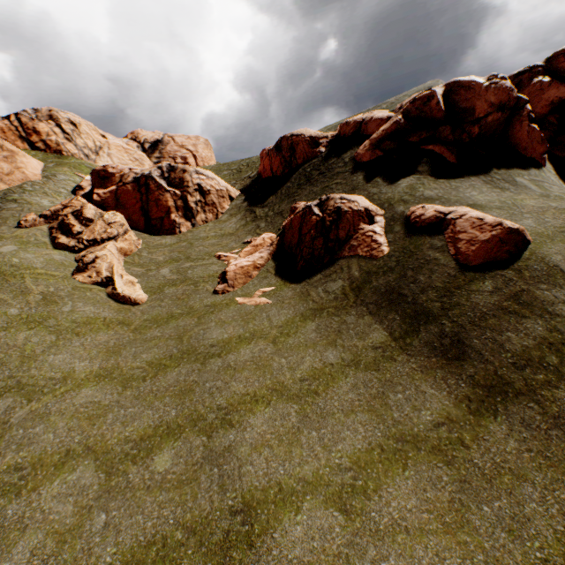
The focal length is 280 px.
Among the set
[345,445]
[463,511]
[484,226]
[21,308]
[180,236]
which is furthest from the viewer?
[180,236]

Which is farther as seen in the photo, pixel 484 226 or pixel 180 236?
pixel 180 236

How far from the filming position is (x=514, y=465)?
7035mm

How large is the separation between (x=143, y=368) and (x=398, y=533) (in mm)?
10063

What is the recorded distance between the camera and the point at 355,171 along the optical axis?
64.7ft

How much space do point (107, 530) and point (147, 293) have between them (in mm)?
11156

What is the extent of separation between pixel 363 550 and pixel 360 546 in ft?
0.28

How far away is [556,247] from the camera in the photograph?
10883 mm

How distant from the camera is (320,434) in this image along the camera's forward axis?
8523mm

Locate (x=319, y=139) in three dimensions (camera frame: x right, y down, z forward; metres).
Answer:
(3.33, -13.02, 25.64)

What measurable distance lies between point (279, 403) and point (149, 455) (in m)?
4.26

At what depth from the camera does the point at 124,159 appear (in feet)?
155

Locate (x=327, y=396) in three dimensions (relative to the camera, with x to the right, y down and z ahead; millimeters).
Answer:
(1507, 3864, 9547)

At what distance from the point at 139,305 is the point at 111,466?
8.42m

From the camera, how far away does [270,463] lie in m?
7.96

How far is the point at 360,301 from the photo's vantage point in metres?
12.6

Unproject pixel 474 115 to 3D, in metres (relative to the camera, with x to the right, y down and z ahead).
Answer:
(11.94, -10.40, 17.56)

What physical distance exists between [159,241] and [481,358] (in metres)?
21.7

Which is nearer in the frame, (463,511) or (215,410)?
(463,511)

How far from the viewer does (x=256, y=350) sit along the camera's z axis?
1178cm

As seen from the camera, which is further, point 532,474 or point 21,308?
point 21,308

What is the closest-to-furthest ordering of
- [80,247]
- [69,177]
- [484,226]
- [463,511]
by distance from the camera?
1. [463,511]
2. [484,226]
3. [80,247]
4. [69,177]

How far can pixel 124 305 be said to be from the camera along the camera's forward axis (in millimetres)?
15125
